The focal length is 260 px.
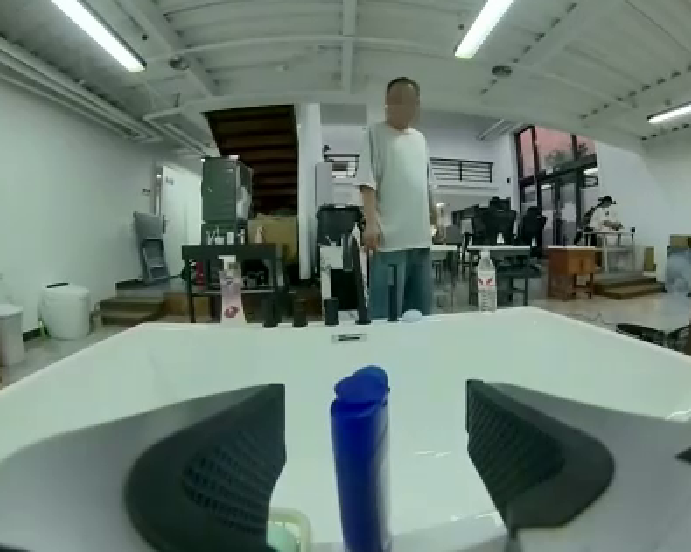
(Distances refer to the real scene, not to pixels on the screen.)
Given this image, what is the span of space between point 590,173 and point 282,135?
677.6cm

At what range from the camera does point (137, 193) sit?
3.483 m

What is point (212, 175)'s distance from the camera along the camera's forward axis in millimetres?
3048

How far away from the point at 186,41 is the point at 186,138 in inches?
75.53

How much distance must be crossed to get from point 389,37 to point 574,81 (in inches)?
93.79

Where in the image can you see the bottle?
[361,488]

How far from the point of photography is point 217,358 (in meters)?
0.790

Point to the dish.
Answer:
(287, 551)

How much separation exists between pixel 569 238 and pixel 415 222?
22.067ft

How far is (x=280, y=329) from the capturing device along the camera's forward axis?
813mm

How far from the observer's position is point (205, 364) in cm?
78.8

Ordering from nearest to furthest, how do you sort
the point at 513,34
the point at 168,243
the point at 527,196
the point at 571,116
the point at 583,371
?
the point at 583,371
the point at 513,34
the point at 571,116
the point at 168,243
the point at 527,196

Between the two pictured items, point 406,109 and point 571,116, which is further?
point 571,116

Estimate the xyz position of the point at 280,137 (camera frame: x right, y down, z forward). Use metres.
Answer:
(-0.982, -2.021, 3.553)

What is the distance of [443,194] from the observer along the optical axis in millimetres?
7460

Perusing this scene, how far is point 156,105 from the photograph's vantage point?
9.023 ft

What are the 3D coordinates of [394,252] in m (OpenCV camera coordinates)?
(0.273, -0.132, 1.450)

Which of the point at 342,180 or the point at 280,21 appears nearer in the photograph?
the point at 280,21

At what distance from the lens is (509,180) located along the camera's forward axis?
696.7 cm
